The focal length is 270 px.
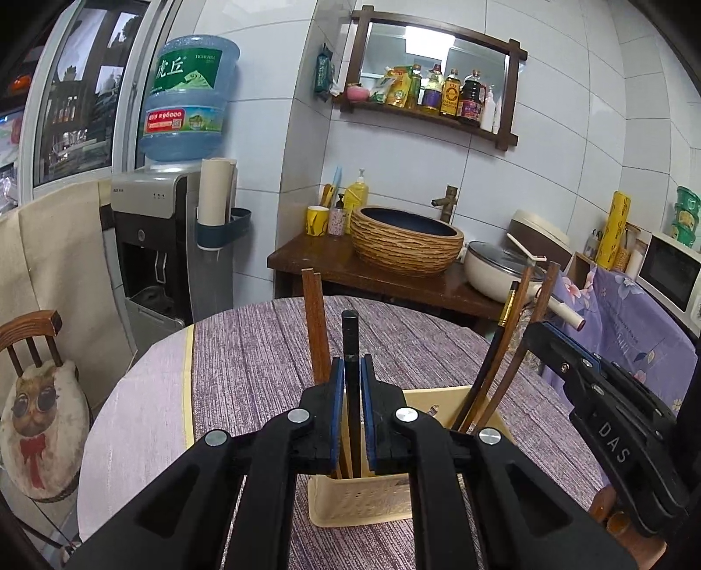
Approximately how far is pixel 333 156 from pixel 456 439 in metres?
1.15

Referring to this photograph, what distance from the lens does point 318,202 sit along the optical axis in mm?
1108

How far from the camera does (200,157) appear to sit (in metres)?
0.60

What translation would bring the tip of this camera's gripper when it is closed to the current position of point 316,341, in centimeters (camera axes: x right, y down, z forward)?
(-2.1, -0.6, 2.8)

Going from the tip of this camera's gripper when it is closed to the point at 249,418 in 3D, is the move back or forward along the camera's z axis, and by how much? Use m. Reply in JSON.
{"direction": "forward", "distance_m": 0.166}

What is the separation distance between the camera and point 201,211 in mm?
570

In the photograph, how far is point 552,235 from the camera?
0.79 meters

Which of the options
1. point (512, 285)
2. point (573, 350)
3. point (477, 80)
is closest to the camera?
point (573, 350)

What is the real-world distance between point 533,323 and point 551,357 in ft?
0.09

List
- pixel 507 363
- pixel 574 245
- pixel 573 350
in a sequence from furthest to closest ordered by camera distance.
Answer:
pixel 574 245, pixel 507 363, pixel 573 350

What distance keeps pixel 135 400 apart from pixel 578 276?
5.126ft

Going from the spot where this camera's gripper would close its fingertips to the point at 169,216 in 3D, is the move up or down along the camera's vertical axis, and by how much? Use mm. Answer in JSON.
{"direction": "up", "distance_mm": 219}

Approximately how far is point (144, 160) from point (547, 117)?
160.4 cm

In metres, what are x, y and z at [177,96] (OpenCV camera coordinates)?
(-0.436, -0.496, 0.428)

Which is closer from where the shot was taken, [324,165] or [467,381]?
[467,381]

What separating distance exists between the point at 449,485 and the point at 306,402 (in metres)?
0.06

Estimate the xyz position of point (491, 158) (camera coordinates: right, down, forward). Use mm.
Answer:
(583, -563, 905)

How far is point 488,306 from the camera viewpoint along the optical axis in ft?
2.34

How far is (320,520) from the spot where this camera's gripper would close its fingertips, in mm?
196

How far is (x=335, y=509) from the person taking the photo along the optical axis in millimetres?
157

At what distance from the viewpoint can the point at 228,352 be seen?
389 millimetres

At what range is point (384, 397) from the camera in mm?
89

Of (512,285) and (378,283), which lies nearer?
(512,285)

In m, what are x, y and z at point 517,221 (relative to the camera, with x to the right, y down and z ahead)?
(0.641, -0.280, 0.866)

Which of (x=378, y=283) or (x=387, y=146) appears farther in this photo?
(x=387, y=146)

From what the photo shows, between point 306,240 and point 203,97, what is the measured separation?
1.977 feet

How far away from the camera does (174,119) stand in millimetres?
457
